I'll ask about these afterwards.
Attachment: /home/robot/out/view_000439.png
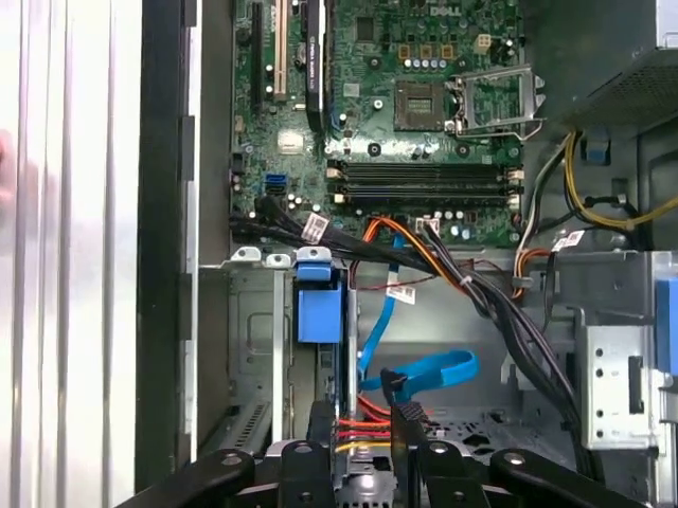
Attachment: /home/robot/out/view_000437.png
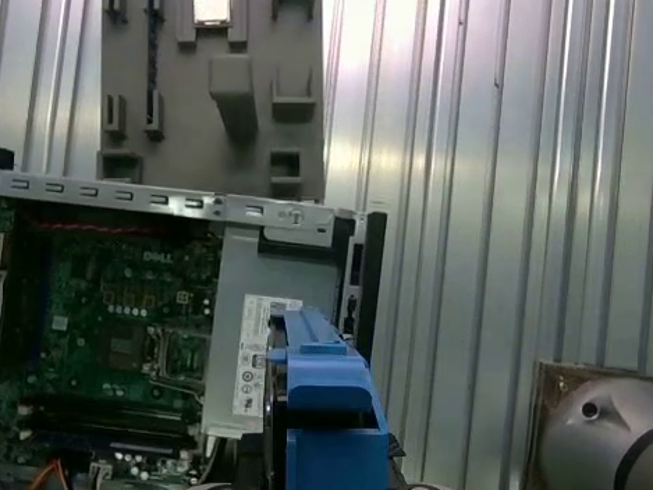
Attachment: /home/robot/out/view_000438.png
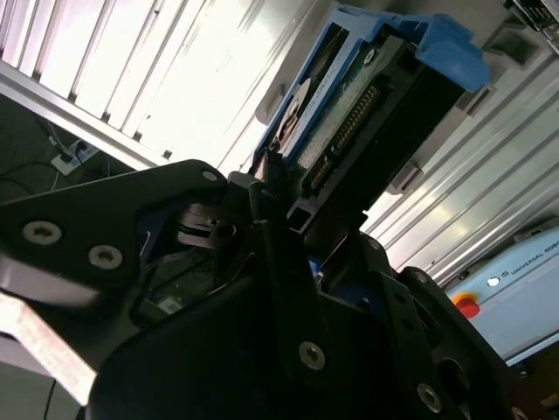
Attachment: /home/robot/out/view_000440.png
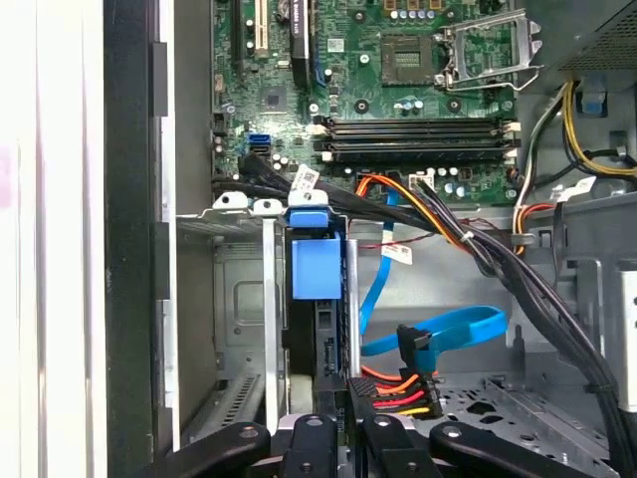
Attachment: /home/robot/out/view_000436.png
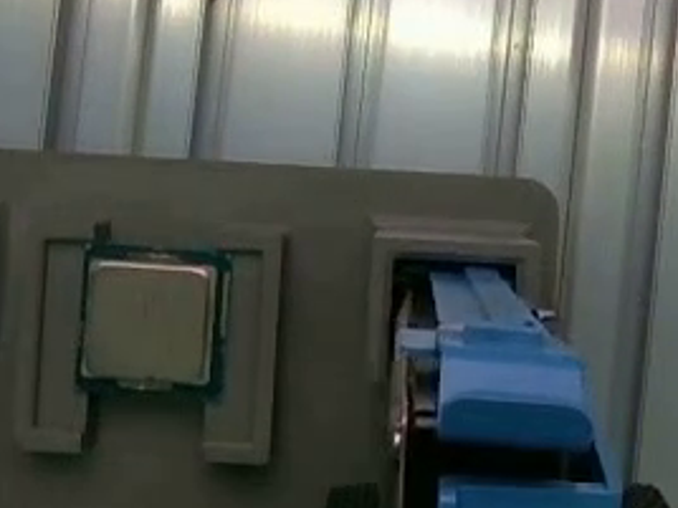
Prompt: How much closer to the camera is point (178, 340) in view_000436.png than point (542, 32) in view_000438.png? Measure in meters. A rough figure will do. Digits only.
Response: 0.07

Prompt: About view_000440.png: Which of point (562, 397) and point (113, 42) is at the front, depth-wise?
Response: point (113, 42)

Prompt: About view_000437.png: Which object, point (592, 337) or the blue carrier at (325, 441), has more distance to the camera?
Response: point (592, 337)

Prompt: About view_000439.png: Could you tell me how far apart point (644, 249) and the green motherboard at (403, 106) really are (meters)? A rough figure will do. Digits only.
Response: 0.24

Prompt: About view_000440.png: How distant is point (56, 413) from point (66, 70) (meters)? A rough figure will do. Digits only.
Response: 0.30

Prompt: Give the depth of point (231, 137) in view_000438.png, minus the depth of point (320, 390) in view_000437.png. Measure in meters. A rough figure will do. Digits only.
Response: 0.30

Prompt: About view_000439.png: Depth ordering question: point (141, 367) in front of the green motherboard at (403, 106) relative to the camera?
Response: yes

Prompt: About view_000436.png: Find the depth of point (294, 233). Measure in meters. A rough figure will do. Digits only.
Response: 0.27

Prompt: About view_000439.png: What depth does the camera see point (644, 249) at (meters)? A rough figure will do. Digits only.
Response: 0.35

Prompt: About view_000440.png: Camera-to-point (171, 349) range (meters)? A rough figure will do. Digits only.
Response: 0.16

